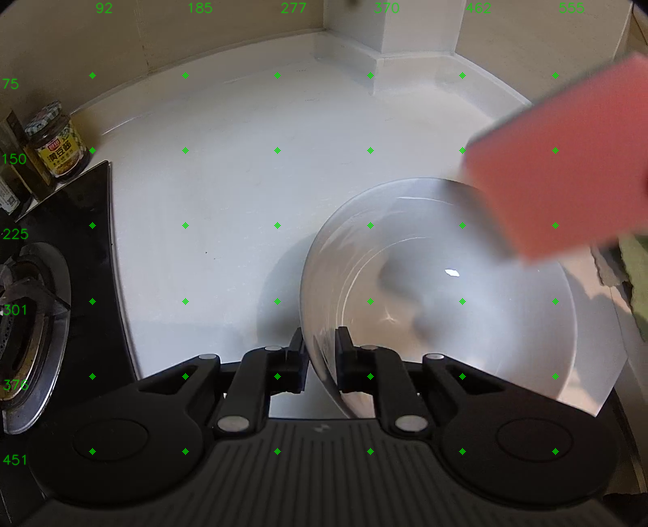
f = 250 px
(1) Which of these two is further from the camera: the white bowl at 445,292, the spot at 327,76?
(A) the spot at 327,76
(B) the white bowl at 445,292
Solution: (A) the spot at 327,76
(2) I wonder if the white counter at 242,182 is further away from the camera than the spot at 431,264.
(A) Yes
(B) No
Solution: (A) Yes
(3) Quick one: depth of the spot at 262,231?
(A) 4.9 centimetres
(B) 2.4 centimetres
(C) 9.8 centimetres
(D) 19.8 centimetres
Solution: (D) 19.8 centimetres
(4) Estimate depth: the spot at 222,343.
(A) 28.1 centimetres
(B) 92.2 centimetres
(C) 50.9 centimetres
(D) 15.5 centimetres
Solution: (D) 15.5 centimetres
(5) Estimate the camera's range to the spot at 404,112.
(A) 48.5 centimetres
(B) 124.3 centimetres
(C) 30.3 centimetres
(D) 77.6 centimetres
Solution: (C) 30.3 centimetres
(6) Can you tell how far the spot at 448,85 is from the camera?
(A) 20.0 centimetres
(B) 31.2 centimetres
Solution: (B) 31.2 centimetres
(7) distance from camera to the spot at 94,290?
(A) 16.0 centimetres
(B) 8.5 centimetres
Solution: (A) 16.0 centimetres
